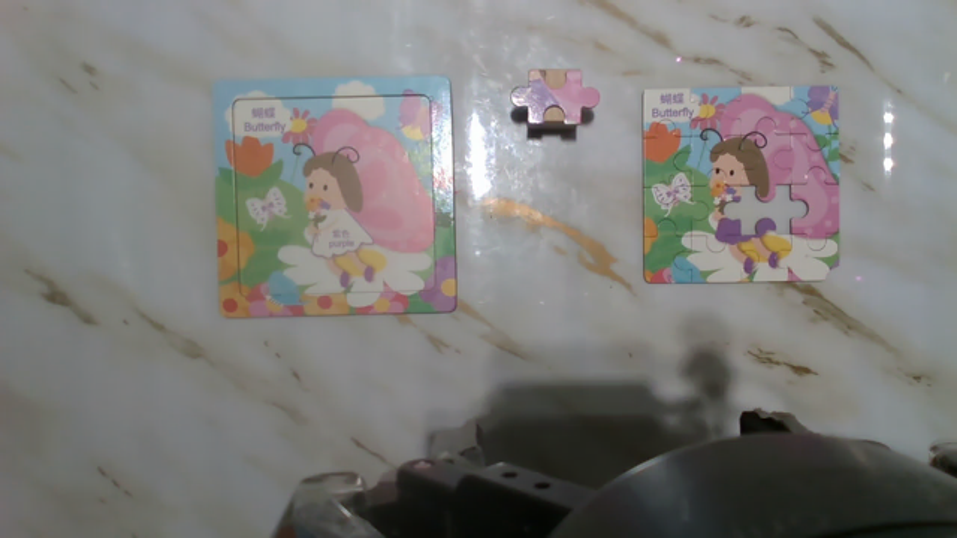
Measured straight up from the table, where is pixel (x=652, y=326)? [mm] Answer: 0 mm
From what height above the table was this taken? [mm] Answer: 426 mm
